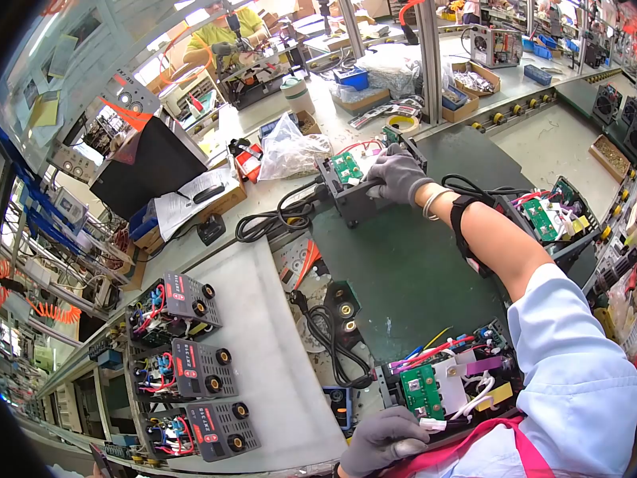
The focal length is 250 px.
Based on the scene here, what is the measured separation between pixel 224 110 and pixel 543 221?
1558 millimetres

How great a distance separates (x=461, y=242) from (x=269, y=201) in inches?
21.24

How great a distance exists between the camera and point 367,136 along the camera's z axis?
70.7 centimetres

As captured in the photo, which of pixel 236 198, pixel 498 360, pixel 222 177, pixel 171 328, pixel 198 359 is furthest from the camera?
pixel 222 177

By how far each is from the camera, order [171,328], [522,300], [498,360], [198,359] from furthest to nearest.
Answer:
1. [171,328]
2. [198,359]
3. [498,360]
4. [522,300]

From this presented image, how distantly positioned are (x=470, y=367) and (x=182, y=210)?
874 millimetres

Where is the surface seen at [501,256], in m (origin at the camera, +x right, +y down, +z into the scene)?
(0.230, 0.024, 0.246)

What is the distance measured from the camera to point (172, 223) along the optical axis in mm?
691

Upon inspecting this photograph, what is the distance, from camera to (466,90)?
639 mm

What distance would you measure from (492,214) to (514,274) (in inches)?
3.39

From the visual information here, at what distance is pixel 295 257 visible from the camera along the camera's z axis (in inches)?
25.67

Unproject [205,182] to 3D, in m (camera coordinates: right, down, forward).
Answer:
(-0.408, -0.197, 0.797)

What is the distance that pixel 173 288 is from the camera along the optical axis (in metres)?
0.460

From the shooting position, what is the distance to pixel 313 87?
1.099m

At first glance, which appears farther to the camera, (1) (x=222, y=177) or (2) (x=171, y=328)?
(1) (x=222, y=177)

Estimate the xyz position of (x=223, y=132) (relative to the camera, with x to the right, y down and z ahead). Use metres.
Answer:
(-0.513, -0.554, 1.142)

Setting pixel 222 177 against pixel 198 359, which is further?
pixel 222 177

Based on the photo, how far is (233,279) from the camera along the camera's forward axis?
599mm

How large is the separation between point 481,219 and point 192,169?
2.923 ft

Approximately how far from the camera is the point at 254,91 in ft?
3.950

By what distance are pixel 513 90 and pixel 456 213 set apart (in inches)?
37.27

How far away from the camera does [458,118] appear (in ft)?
2.058
